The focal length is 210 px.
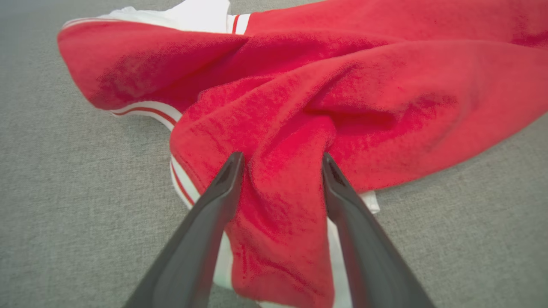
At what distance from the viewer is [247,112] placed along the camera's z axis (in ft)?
0.355

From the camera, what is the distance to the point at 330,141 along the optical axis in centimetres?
11.2

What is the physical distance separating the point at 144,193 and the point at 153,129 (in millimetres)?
46

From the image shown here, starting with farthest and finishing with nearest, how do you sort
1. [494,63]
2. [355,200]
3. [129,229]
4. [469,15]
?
[469,15] > [494,63] > [129,229] > [355,200]

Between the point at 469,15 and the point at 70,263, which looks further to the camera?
the point at 469,15

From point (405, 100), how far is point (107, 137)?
19.1 cm

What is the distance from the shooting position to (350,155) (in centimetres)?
11.7

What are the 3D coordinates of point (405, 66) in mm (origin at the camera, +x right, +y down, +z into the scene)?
(72, -44, 114)

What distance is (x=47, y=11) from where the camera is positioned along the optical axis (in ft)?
0.798

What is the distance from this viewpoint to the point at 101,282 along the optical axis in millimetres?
107

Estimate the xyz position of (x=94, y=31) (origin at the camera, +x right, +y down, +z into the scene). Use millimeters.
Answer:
(-95, -61, 106)

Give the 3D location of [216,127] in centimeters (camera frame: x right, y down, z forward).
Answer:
(-3.1, -1.0, 11.0)

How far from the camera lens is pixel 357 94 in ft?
0.353

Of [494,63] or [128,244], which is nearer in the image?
[128,244]

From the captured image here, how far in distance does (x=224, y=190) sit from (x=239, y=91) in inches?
2.61

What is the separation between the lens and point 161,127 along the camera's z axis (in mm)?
149

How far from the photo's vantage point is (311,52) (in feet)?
0.412

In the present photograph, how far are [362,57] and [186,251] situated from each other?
4.48 inches

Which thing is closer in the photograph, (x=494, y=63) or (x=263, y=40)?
(x=263, y=40)

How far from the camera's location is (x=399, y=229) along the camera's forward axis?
0.123 m

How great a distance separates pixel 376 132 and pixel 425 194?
58 mm

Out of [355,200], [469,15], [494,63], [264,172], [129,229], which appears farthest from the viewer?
[469,15]

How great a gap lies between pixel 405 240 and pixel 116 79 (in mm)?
182
